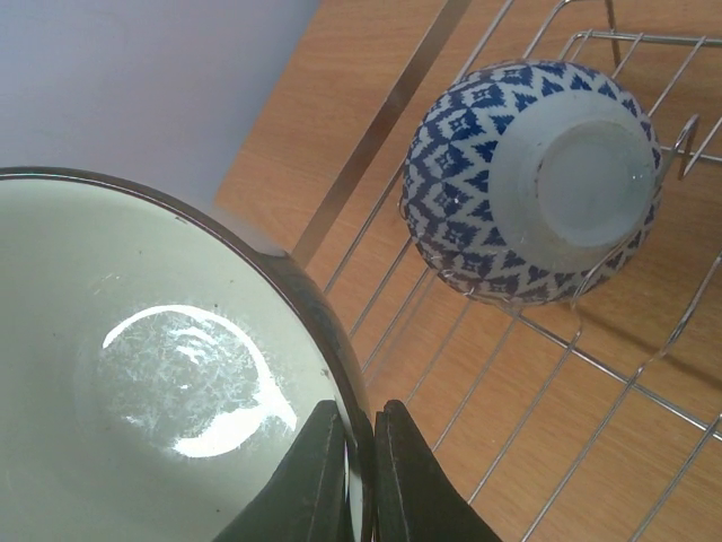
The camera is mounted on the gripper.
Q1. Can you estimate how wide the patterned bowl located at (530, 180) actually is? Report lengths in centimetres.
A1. 10.6

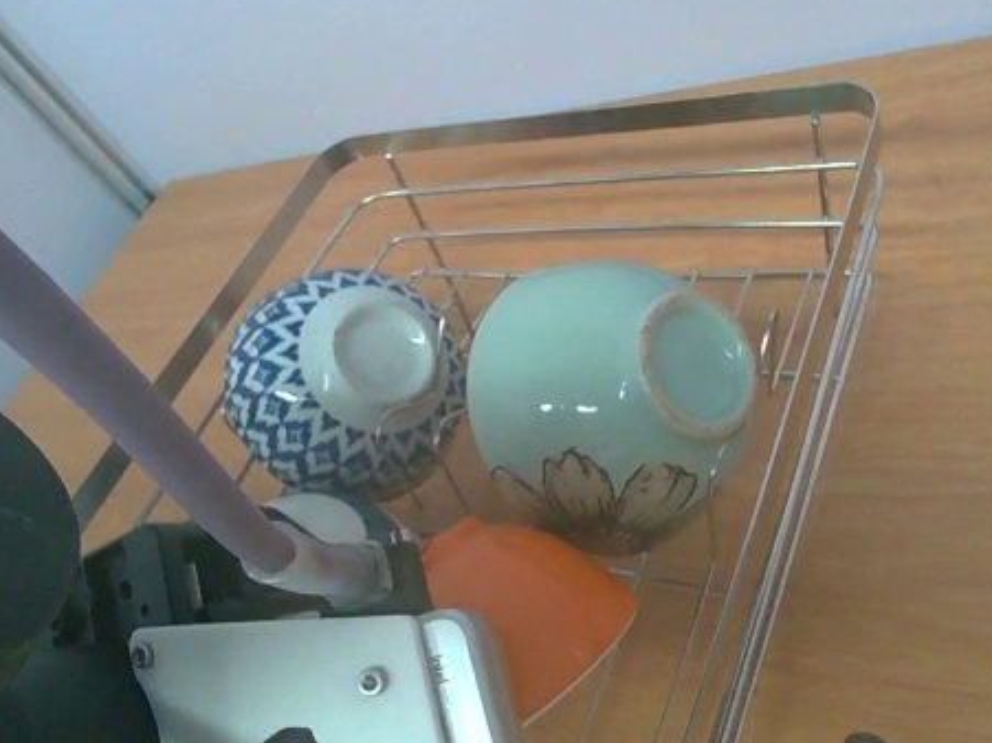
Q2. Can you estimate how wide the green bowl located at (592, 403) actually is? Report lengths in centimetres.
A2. 10.1

